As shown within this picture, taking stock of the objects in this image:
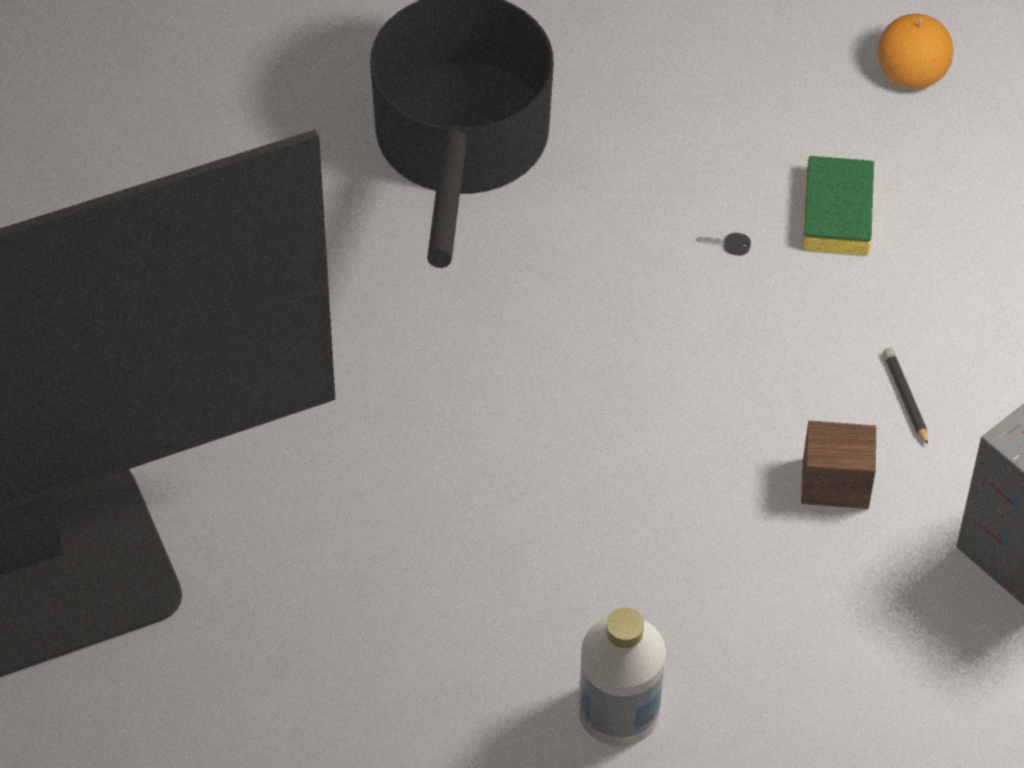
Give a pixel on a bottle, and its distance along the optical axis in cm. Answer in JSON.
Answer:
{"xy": [621, 678], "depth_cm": 252.2}

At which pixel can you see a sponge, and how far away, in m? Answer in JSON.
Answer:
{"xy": [838, 205], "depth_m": 2.906}

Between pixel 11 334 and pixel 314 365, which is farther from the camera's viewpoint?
pixel 314 365

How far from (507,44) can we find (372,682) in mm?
687

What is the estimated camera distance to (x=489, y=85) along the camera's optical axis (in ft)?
9.90

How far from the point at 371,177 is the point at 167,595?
49.5 centimetres

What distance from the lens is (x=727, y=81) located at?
9.938 ft

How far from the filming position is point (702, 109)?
3.01 metres

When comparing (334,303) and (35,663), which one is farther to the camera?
(334,303)

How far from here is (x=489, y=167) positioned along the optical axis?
9.572ft

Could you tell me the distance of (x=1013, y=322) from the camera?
2862mm

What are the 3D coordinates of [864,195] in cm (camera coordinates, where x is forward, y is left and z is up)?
(291.3, -32.5, 17.4)

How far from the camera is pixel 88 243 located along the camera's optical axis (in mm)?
2374

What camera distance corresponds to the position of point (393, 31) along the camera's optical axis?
2.96 metres

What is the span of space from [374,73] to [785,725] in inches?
28.71

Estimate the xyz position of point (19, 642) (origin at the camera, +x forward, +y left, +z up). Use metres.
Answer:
(2.643, 0.412, -0.216)

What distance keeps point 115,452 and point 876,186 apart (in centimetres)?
79.5

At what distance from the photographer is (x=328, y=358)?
8.576ft

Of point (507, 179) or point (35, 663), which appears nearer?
point (35, 663)
